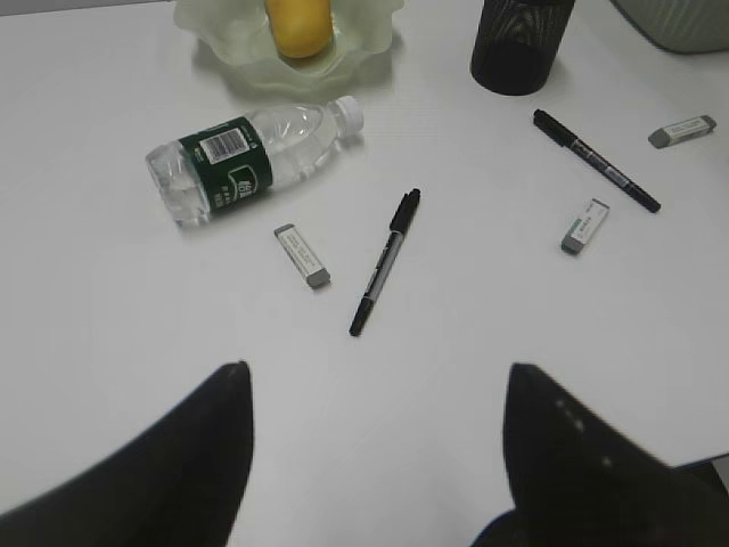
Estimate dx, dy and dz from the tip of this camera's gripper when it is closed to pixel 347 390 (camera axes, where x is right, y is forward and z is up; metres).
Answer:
(-0.013, 0.246, -0.058)

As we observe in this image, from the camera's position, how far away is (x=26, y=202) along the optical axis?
0.450 m

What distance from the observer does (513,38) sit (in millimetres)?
499

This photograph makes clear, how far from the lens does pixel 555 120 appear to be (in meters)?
0.508

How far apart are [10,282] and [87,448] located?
14.6 centimetres

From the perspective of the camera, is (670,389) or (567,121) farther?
(567,121)

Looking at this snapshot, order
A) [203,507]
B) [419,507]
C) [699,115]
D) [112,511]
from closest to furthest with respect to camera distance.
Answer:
[112,511], [203,507], [419,507], [699,115]

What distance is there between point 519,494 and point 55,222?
0.432 m

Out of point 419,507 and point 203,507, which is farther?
point 419,507

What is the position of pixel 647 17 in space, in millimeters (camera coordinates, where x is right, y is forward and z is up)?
(300, 600, 250)

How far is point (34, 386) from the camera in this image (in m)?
0.362

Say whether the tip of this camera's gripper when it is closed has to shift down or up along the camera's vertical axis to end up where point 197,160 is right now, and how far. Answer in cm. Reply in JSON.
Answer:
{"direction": "up", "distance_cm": 9.9}

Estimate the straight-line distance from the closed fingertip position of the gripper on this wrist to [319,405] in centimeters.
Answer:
25.1

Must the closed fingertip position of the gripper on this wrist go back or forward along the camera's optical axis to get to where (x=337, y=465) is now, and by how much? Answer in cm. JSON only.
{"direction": "forward", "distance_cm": 21.8}

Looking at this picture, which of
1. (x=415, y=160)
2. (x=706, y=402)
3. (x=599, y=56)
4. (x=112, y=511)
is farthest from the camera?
(x=599, y=56)

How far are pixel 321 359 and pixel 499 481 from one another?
134 mm

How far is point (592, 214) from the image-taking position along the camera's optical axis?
445 mm

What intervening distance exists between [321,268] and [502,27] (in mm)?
275

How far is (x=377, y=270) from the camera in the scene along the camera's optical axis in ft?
1.353

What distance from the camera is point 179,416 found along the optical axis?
9.4 centimetres

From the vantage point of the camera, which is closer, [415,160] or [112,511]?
[112,511]

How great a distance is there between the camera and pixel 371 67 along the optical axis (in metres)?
0.560

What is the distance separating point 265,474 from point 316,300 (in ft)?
0.400

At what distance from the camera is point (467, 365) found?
0.379m

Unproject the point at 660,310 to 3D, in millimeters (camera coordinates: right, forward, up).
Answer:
(214, 409, -41)

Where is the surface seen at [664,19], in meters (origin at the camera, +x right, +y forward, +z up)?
(0.307, 0.579, 0.239)

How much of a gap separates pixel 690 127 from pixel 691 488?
0.520 metres
